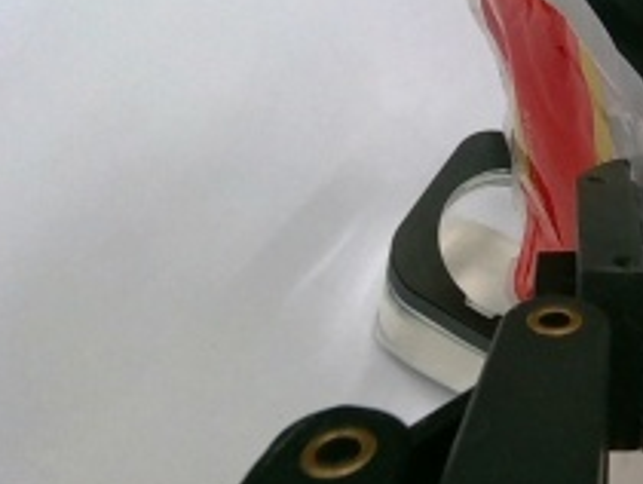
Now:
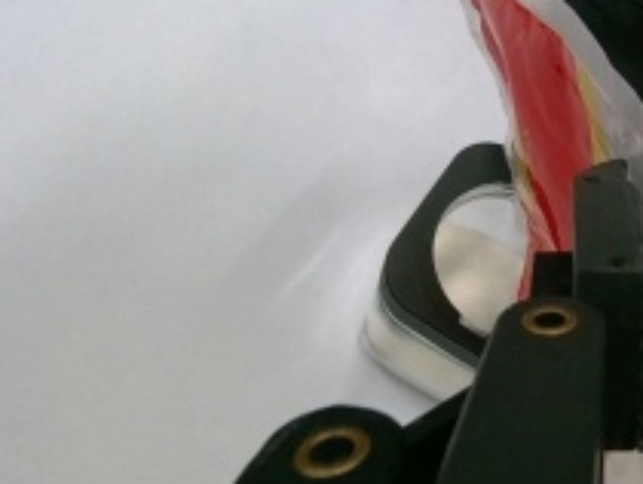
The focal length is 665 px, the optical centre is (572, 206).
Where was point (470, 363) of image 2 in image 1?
[483, 349]
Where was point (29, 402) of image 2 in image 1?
[56, 394]
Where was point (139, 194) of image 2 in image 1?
[160, 195]
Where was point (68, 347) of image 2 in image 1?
[93, 341]
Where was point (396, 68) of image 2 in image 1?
[407, 71]
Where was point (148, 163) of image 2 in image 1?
[168, 166]
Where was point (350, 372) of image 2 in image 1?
[365, 363]
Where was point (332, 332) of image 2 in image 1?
[346, 325]
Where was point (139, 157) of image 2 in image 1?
[160, 160]
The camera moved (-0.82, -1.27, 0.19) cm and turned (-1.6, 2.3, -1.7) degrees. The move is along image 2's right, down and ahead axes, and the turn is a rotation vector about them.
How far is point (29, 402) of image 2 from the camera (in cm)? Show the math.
Same point in image 1: (56, 394)
Lens distortion: too large to triangulate
Estimated depth ≈ 22.6 cm
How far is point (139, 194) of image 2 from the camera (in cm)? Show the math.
Same point in image 1: (160, 195)
Lens distortion: small
Corrected for the turn = (160, 195) rotated by (1.6, -2.3, 1.7) degrees = (122, 163)
Disparity in y = 163 - 194 = -31 px
Pixels from centre = 163 - 206 = -43 px
Depth = (focal length * move down - pixels from centre * move ahead) / disparity = (665 * (-1.27) - (-43) * 0.19) / (-31) = (-844.55 - (-8.17)) / (-31) = -836.38 / (-31) = 27.0 cm
